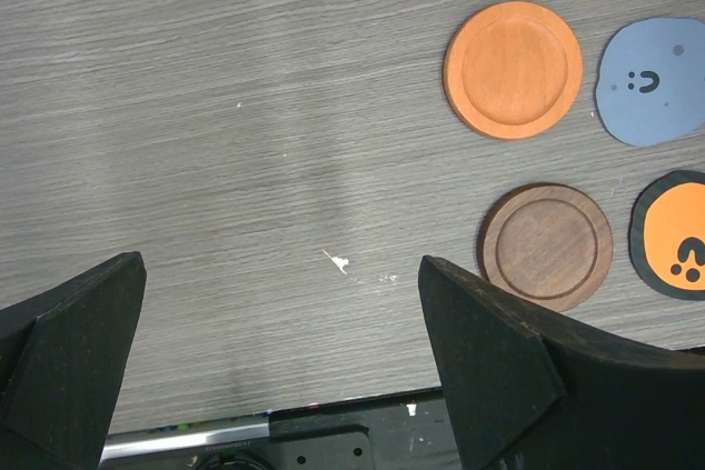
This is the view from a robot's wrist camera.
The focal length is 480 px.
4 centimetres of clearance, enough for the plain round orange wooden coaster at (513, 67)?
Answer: no
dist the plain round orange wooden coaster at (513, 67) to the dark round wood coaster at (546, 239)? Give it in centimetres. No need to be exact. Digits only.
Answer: 12
